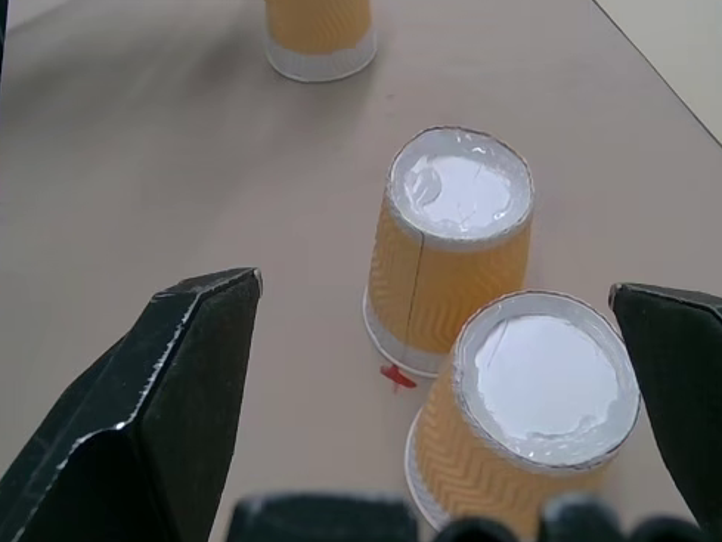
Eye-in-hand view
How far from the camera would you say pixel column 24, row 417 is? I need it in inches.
9.9

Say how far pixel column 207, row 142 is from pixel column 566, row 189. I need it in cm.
20.6

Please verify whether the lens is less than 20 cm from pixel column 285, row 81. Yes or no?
No.

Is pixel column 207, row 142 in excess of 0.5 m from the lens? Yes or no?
No.

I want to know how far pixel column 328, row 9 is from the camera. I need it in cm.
33.6

